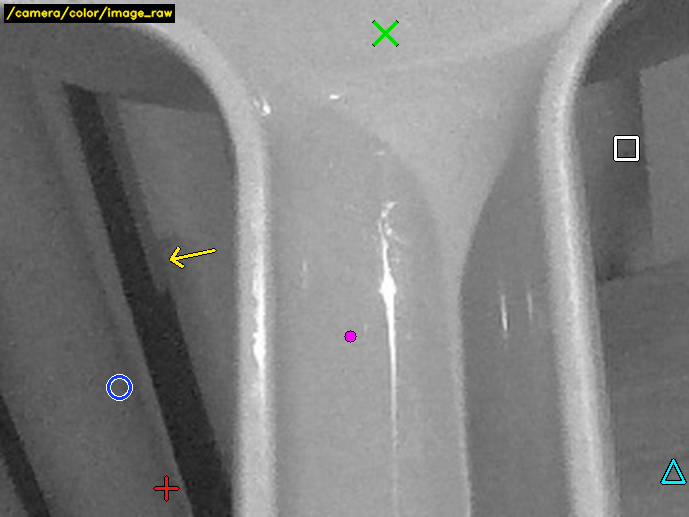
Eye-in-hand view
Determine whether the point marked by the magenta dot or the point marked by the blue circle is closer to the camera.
point marked by the magenta dot
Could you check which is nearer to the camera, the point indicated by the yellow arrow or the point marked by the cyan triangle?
point marked by the cyan triangle
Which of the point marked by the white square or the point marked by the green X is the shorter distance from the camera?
point marked by the green X
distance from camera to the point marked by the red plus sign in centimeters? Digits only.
76
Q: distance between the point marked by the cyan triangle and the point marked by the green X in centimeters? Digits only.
47
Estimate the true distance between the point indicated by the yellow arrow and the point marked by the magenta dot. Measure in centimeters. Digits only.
64
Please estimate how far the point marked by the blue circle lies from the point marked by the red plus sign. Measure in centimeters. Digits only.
10
